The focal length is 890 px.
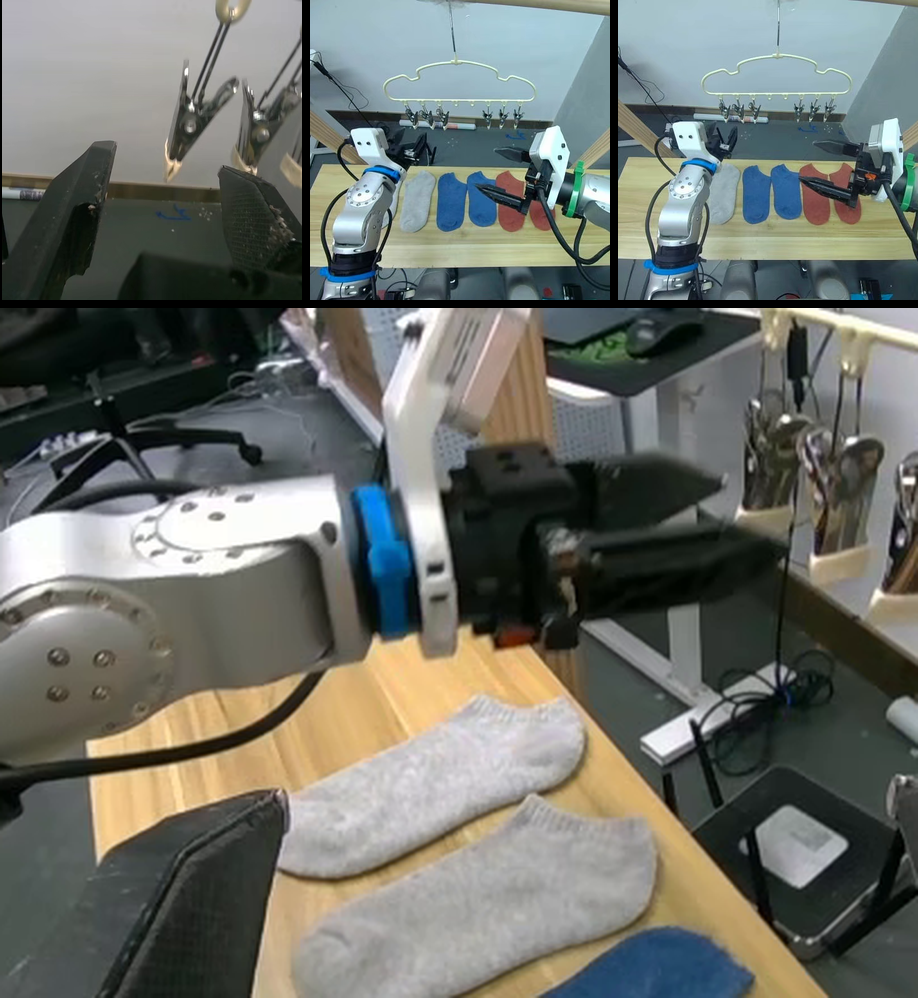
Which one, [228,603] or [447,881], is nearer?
[228,603]

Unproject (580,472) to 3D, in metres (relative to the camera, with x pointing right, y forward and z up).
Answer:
(0.041, 0.298, 0.060)

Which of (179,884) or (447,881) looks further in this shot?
(447,881)

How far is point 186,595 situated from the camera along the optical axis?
24.5 cm

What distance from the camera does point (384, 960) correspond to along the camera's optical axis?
0.392m

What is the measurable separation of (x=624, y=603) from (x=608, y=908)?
7.10 inches

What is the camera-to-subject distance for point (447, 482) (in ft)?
0.901

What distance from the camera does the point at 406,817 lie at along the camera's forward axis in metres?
0.471

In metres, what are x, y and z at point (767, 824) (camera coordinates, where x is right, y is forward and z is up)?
(0.420, 1.154, -0.235)

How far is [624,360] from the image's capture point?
3.464 feet

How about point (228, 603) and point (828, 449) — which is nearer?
point (228, 603)

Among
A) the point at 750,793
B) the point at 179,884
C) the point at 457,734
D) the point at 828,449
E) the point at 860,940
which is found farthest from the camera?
the point at 750,793

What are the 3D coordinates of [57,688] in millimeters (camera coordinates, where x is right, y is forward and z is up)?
(-109, 245, -11)

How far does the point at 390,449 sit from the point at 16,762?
0.465 ft

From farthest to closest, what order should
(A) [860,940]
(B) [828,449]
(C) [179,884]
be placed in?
(A) [860,940] → (B) [828,449] → (C) [179,884]

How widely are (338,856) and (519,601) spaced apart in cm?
22.7

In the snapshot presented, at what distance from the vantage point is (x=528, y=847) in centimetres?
43.9

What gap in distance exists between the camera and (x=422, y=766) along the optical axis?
50.4 cm

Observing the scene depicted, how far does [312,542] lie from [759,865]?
0.924 m

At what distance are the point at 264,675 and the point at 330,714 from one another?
0.997 feet

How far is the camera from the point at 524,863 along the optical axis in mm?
432

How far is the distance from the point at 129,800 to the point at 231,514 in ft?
1.081

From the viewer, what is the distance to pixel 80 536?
0.822 ft
